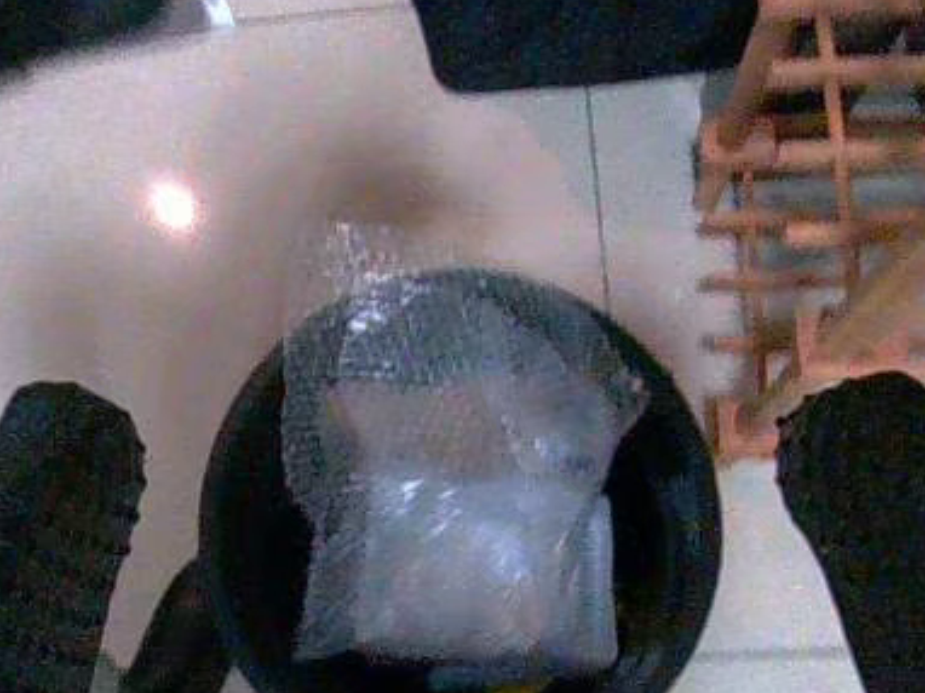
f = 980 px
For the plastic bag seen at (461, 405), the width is 0.171 m.
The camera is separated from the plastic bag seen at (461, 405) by 0.534 m.
